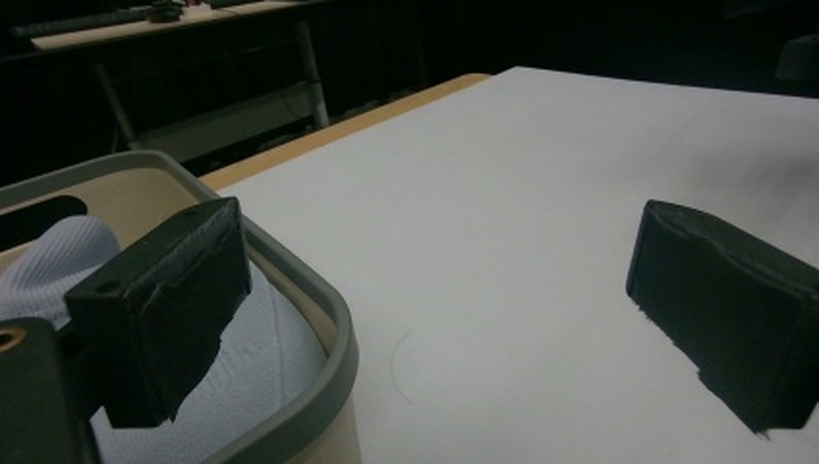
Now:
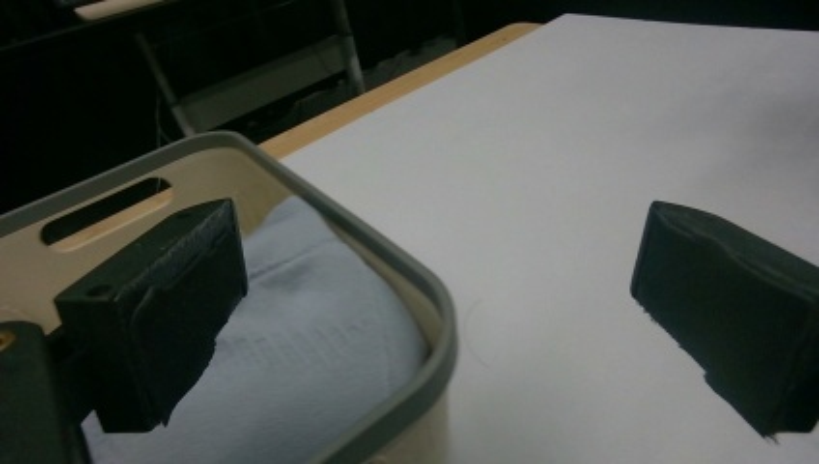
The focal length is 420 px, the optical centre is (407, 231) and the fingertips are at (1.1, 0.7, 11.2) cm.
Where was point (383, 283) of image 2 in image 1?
[287, 303]
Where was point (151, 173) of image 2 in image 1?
[63, 190]
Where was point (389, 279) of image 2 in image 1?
[293, 299]
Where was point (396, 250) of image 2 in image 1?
[303, 267]
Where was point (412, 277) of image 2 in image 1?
[314, 295]
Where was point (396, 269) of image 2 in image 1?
[301, 288]
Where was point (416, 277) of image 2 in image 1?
[318, 295]
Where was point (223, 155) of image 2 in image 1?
[147, 176]
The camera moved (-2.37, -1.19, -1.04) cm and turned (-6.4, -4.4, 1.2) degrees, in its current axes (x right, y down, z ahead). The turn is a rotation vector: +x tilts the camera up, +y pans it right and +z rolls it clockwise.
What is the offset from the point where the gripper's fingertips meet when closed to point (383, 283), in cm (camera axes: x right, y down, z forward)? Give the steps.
Match in image 1: (287, 303)
Lens distortion: small
Without the rotation = (287, 303) rotated by (6.4, 4.4, -1.2) degrees = (324, 257)
Disparity in x = 324 - 383 = -59 px
Pixels from centre = 324 - 407 = -83 px
Depth = (focal length * move right - pixels from centre * move ahead) / disparity = (420 * (-2.37) - (-83) * (-1.04)) / (-59) = (-995.4 - 86.32) / (-59) = -1081.72 / (-59) = 18.3 cm
Right of the camera = (x - centre x) * depth / focal length = (383 - 407) * 18.3 / 420 = -1.0 cm
Down from the camera = (y - centre y) * depth / focal length = (283 - 231) * 18.3 / 420 = 2.3 cm
From the fingertips = (right, down, depth) - fingertips = (-1.0, 2.3, 18.3) - (1.1, 0.7, 11.2) = (-2.1, 1.6, 7.1) cm
Between the fingers? no
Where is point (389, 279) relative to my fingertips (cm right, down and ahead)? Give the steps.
Match in image 1: (293, 299)
Lens distortion: small
Without the rotation = (293, 299) rotated by (6.4, 4.4, -1.2) degrees = (329, 253)
Disparity in x = 329 - 389 = -60 px
Pixels from centre = 329 - 407 = -78 px
Depth = (focal length * move right - pixels from centre * move ahead) / disparity = (420 * (-2.37) - (-78) * (-1.04)) / (-60) = (-995.4 - 81.12) / (-60) = -1076.52 / (-60) = 17.9 cm
Right of the camera = (x - centre x) * depth / focal length = (389 - 407) * 17.9 / 420 = -0.8 cm
Down from the camera = (y - centre y) * depth / focal length = (279 - 231) * 17.9 / 420 = 2.0 cm
From the fingertips = (right, down, depth) - fingertips = (-0.8, 2.0, 17.9) - (1.1, 0.7, 11.2) = (-1.9, 1.3, 6.7) cm
Between the fingers? no
